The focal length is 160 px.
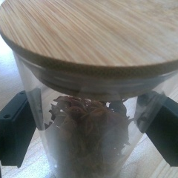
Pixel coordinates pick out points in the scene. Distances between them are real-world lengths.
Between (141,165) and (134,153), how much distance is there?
0.43 inches

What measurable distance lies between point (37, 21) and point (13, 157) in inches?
2.31

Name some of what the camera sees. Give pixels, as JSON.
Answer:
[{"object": "bamboo lid", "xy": [103, 29]}]

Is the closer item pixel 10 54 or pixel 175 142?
pixel 175 142

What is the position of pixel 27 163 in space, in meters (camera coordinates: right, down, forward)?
(-0.052, 0.063, 0.131)

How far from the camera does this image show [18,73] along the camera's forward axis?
0.688ft

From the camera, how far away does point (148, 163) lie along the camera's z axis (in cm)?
13.8

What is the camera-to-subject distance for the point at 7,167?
4.80 inches

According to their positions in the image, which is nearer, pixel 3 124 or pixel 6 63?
pixel 3 124

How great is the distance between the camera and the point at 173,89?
20.2 cm

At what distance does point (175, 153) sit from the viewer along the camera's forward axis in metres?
0.074

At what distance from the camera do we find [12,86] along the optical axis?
192mm

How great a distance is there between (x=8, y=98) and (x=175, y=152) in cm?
16.8

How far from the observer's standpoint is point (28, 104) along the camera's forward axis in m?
0.079

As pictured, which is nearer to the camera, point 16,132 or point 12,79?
point 16,132

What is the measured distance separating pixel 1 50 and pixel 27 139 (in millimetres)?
216

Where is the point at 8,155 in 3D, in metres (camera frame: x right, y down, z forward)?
(-0.036, 0.030, 0.068)

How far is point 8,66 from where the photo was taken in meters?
0.218
